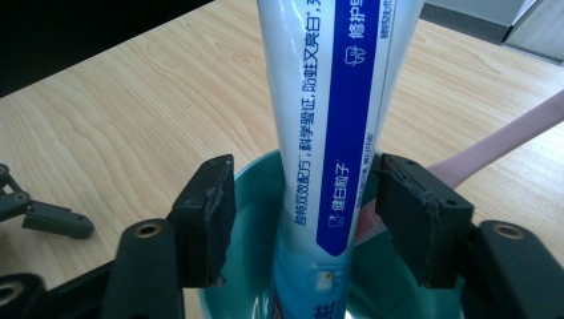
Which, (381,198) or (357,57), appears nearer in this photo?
(357,57)

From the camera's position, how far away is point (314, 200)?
0.090m

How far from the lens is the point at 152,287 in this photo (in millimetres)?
51

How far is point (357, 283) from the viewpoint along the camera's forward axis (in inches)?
6.72

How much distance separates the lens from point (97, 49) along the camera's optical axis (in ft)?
1.621

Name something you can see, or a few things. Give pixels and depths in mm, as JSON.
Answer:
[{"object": "pink handle", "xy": [506, 142], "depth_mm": 79}, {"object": "teal cup", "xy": [257, 213], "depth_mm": 133}, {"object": "blue-and-white toothpaste tube", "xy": [333, 120], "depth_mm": 68}]

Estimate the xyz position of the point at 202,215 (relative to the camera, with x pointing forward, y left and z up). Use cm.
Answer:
(6.9, 1.9, -1.4)

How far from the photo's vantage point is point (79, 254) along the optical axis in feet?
0.680

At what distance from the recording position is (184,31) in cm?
38.7

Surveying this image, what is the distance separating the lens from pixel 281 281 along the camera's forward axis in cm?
9.3

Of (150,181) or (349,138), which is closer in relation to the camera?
(349,138)

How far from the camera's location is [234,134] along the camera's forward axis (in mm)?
264

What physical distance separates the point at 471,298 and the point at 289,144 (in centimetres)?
5.5

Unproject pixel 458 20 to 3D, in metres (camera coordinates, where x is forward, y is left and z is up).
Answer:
(1.316, -0.811, 0.637)

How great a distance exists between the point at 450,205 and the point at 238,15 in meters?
0.404

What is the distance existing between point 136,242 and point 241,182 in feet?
0.185

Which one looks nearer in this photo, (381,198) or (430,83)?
(381,198)

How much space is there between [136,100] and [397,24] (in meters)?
0.305
